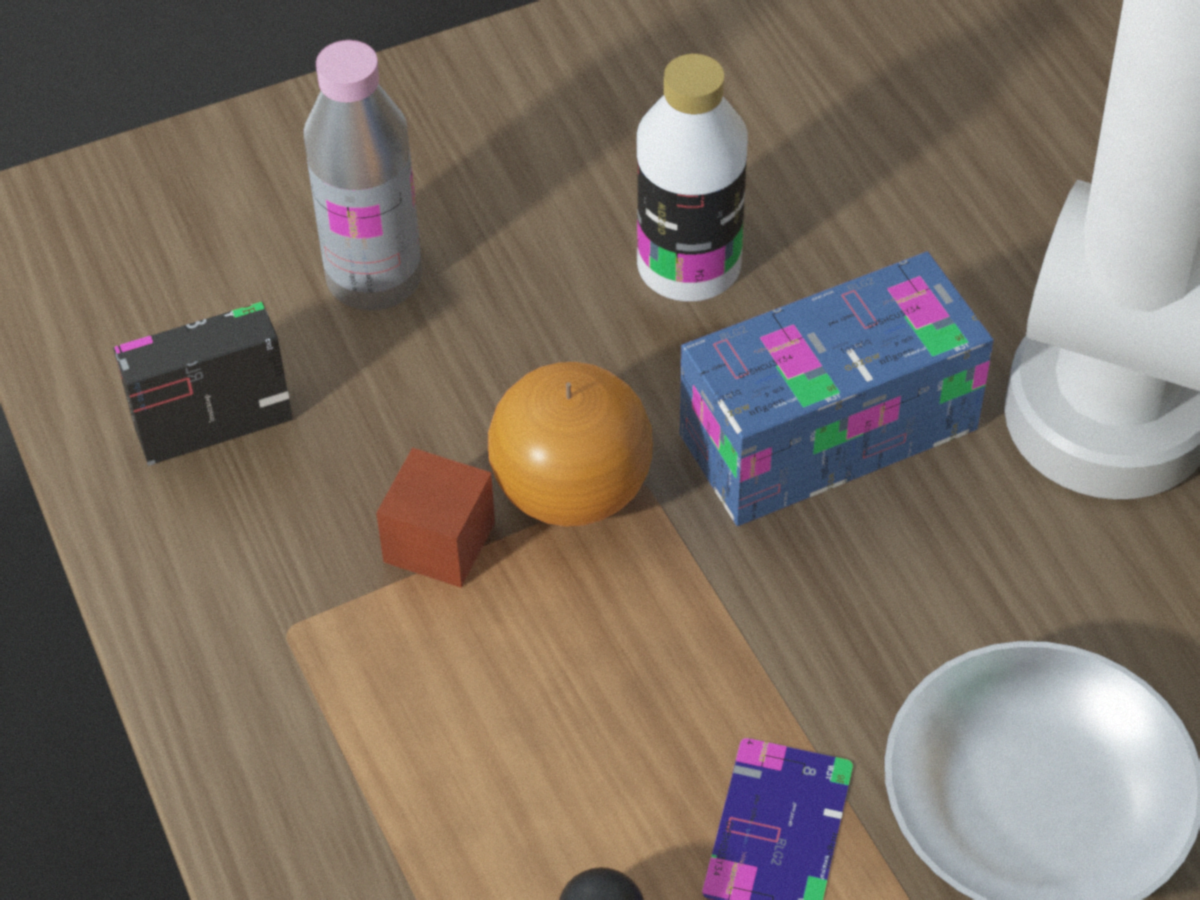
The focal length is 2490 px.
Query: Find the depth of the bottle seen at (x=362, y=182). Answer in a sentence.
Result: I'd estimate 127cm.
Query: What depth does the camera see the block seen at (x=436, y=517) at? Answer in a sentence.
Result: It's 121cm away.
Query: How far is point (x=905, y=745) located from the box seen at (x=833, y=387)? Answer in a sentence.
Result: It comes to 18cm.
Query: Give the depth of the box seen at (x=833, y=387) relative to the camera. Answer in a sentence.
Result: The camera is 122cm from the box seen at (x=833, y=387).
